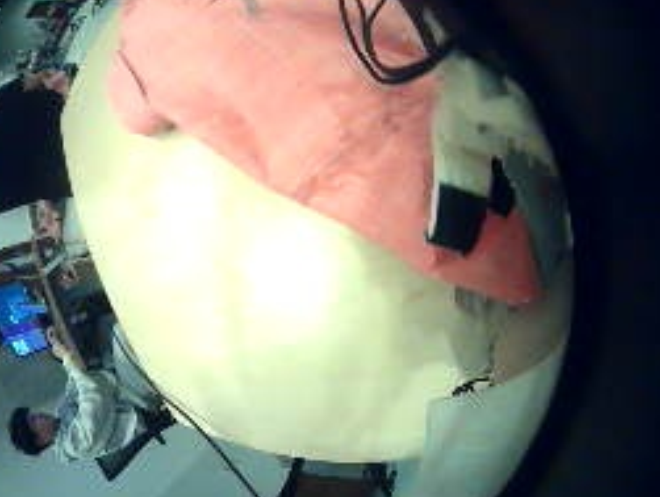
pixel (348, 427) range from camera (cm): 14.5
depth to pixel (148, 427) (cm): 40.0
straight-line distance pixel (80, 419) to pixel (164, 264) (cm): 98.3
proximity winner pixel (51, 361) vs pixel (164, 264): pixel (164, 264)
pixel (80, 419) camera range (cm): 13.0
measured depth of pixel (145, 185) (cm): 12.4
